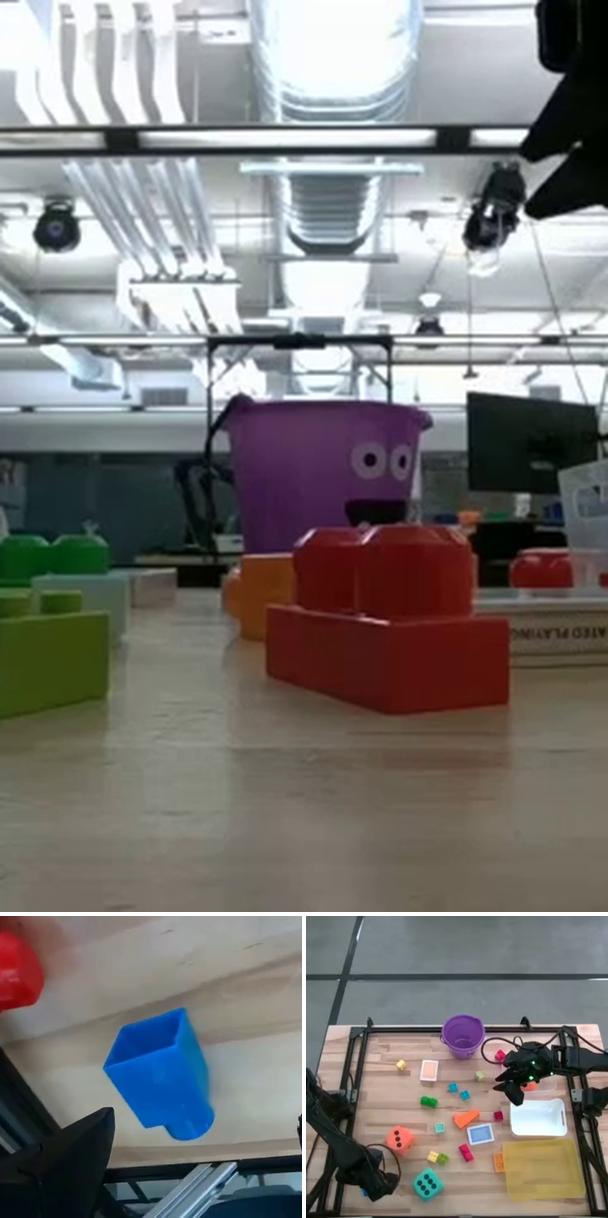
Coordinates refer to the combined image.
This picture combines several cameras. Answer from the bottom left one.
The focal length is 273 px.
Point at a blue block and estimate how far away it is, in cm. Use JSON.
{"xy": [160, 1073], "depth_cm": 10.5}
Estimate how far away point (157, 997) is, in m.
0.118
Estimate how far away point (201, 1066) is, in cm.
12.8
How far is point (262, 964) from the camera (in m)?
0.106
